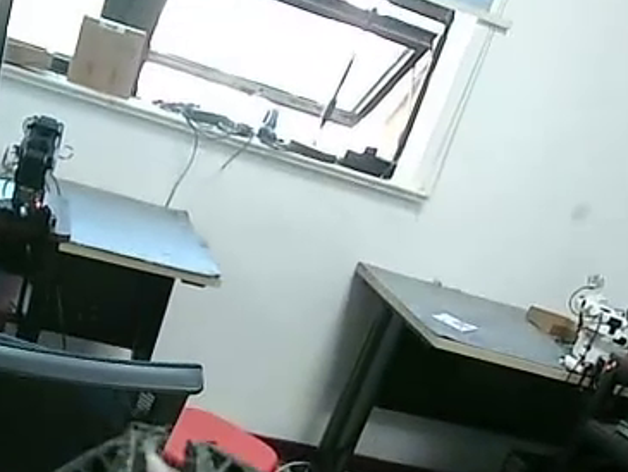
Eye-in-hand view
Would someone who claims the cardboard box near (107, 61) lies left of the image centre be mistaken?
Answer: no
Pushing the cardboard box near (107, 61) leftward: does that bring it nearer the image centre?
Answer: no
